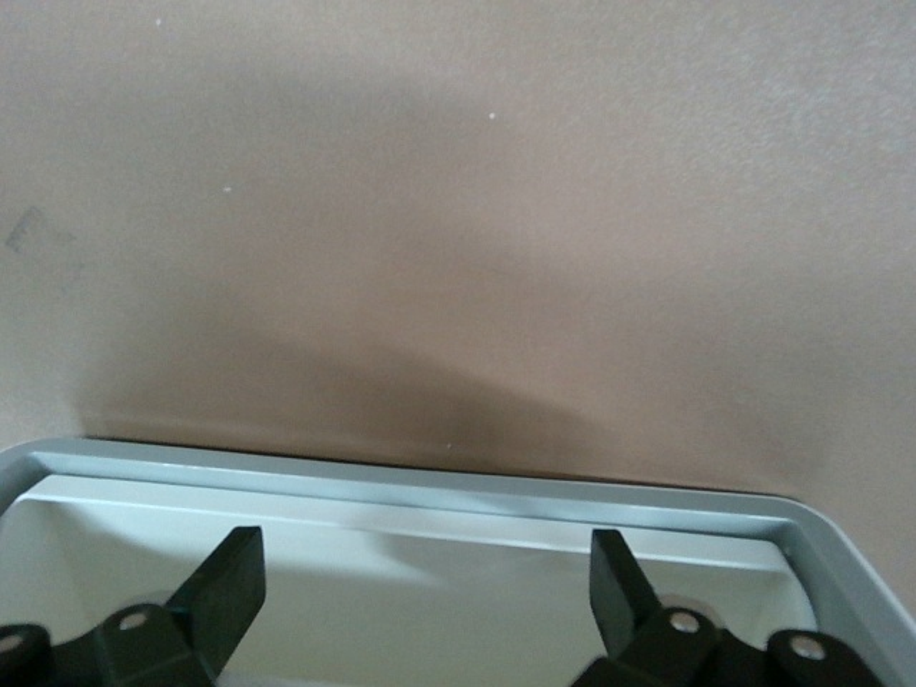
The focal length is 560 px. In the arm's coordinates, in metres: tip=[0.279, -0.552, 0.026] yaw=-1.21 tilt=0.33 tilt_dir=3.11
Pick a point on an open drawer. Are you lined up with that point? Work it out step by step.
Open drawer: at (430, 494)
Where the gripper would land: (434, 533)
Offset right in the picture ≈ -0.003 m
Offset up in the picture ≈ 0.006 m
Picture right, in the arm's axes = (cos(yaw), sin(yaw)) = (cos(-1.21), sin(-1.21)) = (0.353, -0.936)
Picture up, in the arm's axes = (-sin(yaw), cos(yaw)) = (0.936, 0.353)
Move = offset right · picture right + offset up · picture up = -0.003 · (0.353, -0.936) + 0.006 · (0.936, 0.353) = (0.005, 0.005) m
Goal = tip + move = (0.279, -0.552) + (0.005, 0.005) = (0.284, -0.547) m
Distance to move = √(0.005² + 0.005²) = 0.007 m
Lined up (within 0.02 m)? 0.007 < 0.02, so yes
